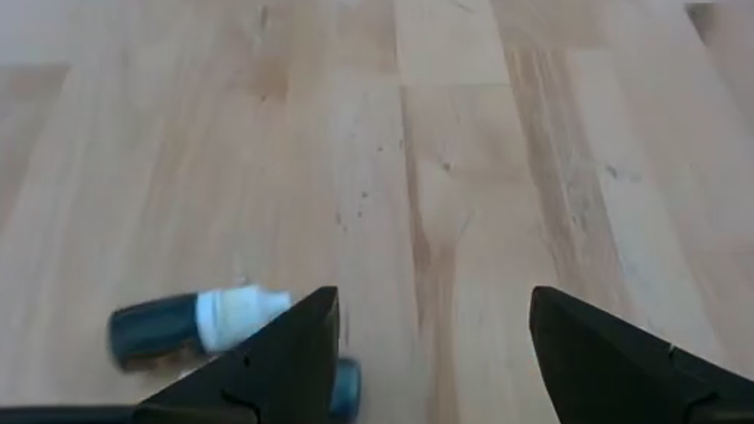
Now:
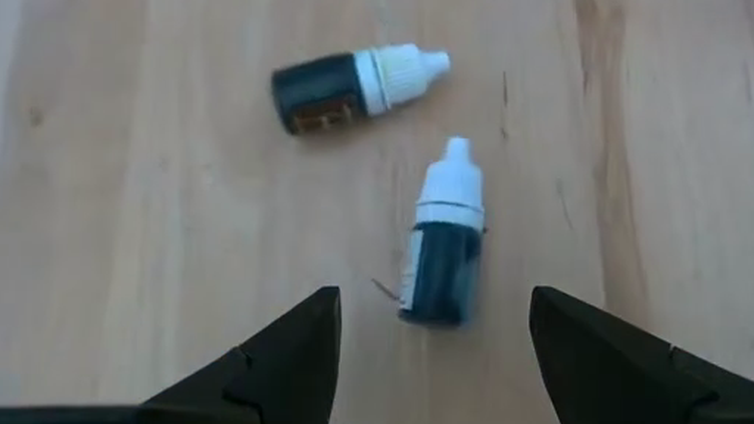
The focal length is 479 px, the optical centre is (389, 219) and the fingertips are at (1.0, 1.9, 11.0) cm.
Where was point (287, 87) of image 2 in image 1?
[124, 330]
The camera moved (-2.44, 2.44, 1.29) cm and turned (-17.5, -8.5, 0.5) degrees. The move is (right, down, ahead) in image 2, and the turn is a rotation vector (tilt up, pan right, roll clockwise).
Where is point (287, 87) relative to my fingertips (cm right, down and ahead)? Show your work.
Match in image 1: (124, 330)
Lens distortion: small
Without the rotation = (124, 330) rotated by (17.5, 8.5, -0.5) degrees = (216, 181)
Shift in y = 181 − 87 = 94 px
Pixels from centre = 181 − 219 = -38 px
Depth = (focal length × move down − pixels from centre × move ahead) ÷ shift = (479 × 2.44 − (-38) × 1.29) ÷ 94 = (1168.76 − (-49.02)) ÷ 94 = 1217.78 ÷ 94 = 13.0 cm
Right of the camera = (x − centre x) × depth ÷ focal length = (287 − 389) × 13.0 ÷ 479 = -2.8 cm
Down from the camera = (y − centre y) × depth ÷ focal length = (87 − 219) × 13.0 ÷ 479 = -3.6 cm
Offset = (right, down, depth) − fingertips = (-2.8, -3.6, 13.0) − (1.0, 1.9, 11.0) = (-3.8, -5.5, 2.0) cm
Would the fingertips close on that exact spot? no
